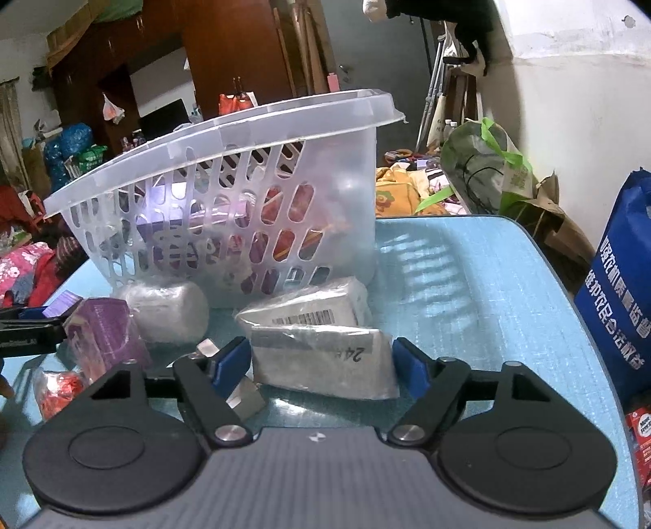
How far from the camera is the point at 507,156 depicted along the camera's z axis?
1.662 ft

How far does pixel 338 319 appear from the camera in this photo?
0.541ft

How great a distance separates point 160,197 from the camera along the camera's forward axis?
165 mm

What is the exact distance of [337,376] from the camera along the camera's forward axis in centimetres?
12.1

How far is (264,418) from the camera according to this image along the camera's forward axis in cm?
13.9

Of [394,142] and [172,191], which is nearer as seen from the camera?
[172,191]

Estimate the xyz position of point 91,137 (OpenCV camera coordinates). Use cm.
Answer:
(-237.3, -137.8, 219.3)

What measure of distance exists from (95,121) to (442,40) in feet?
10.48

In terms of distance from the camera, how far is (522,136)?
808 mm

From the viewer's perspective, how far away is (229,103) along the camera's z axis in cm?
200.3

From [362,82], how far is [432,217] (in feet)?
7.85

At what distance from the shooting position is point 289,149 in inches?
5.78

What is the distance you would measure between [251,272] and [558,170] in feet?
2.85

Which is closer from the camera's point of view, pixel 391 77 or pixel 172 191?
pixel 172 191

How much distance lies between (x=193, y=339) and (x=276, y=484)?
16.6 centimetres

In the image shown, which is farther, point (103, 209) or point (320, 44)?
point (320, 44)

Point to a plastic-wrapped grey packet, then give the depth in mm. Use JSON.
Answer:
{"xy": [326, 362], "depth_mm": 123}

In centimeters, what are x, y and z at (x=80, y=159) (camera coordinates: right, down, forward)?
(-239.9, -110.9, 212.0)
